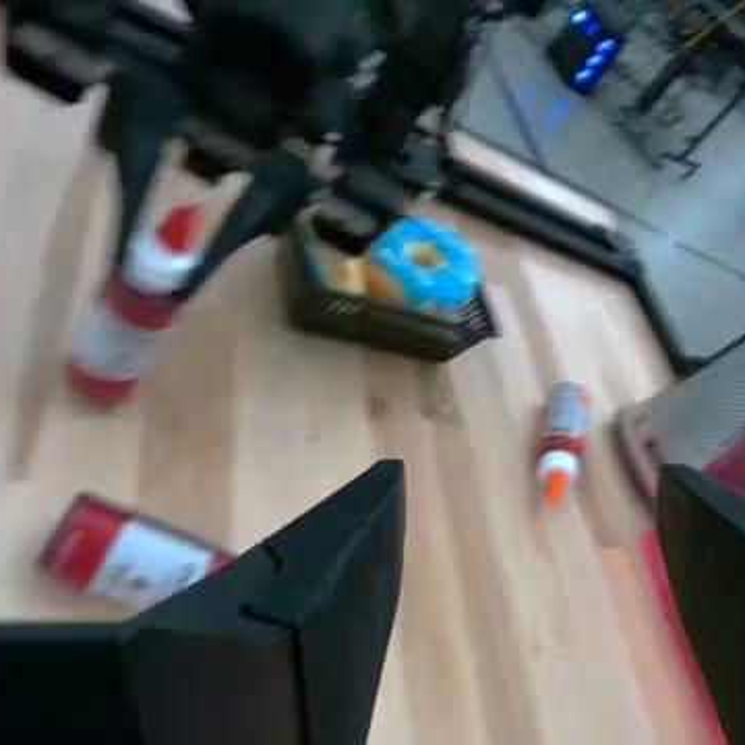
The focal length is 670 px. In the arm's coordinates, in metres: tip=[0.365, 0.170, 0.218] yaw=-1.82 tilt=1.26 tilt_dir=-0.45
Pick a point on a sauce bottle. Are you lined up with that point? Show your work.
Sauce bottle: at (129, 311)
Where the gripper would land if lowered vertically: below the image
Gap right in the image: about -0.089 m
Gap up in the image: about 0.169 m
Image right, in the arm's axes = (cos(yaw), sin(yaw)) = (cos(-1.82), sin(-1.82)) = (-0.247, -0.969)
Image up, in the arm's axes = (-sin(yaw), cos(yaw)) = (0.969, -0.247)
Move = gap right * image right + gap up * image up = -0.089 * (-0.247, -0.969) + 0.169 * (0.969, -0.247) = (0.186, 0.044) m
Target = tip + move = (0.365, 0.170) + (0.186, 0.044) = (0.551, 0.214) m
Length of the move = sqrt(0.186^2 + 0.044^2) = 0.191 m
Lined up (within 0.02 m)? 0.191 >= 0.02, so no
